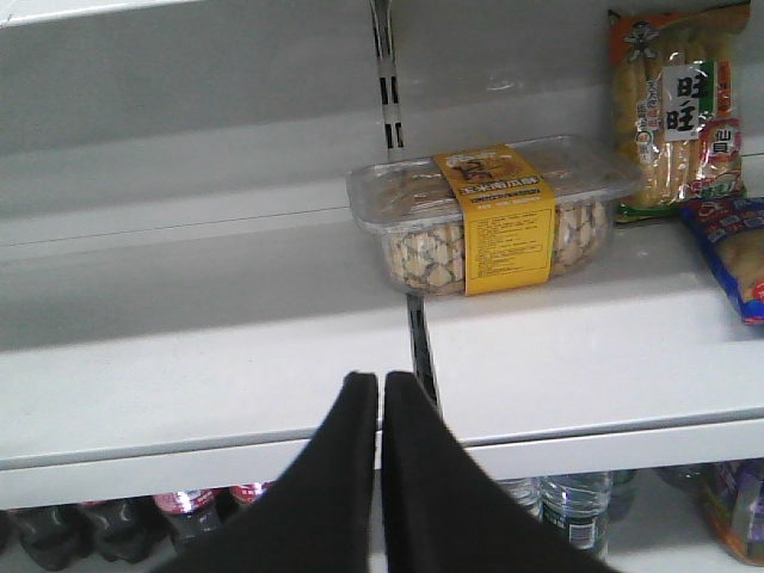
How far left or right of the fingertips is the yellow label at x=505, y=197?
right 10.7 cm
How much farther forward along the gripper's pointing direction is the yellow label at x=505, y=197 than the fingertips?
39.0 cm
